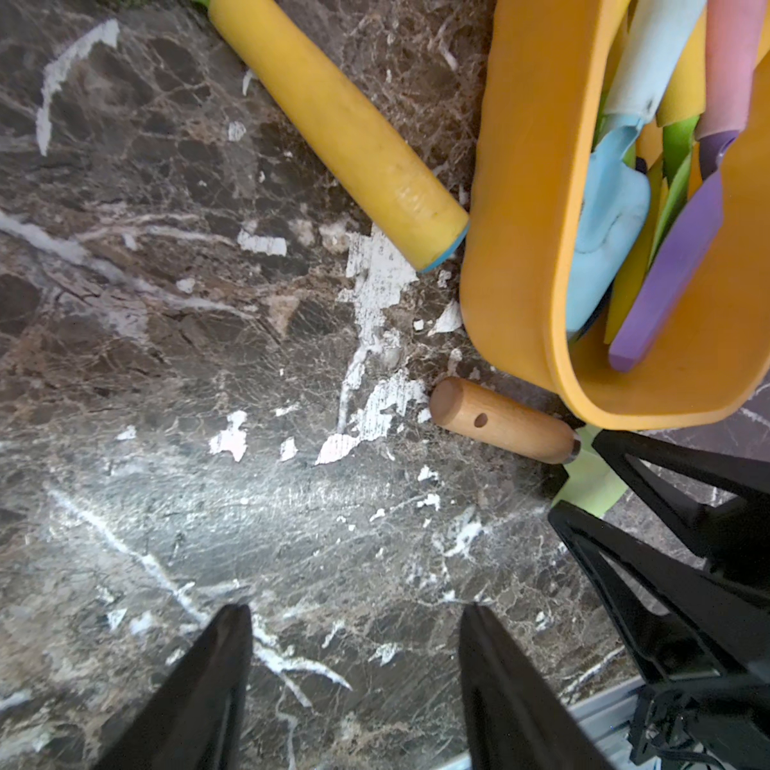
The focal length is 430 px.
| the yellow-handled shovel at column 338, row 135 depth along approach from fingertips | 9 cm |
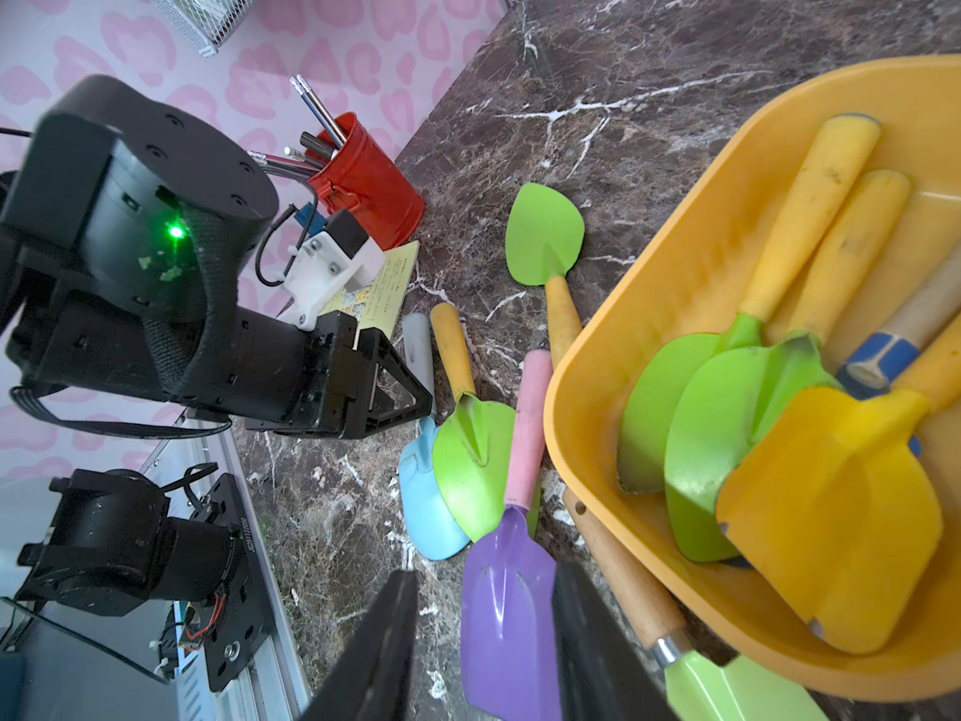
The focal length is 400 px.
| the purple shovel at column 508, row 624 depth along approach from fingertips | 8 cm |
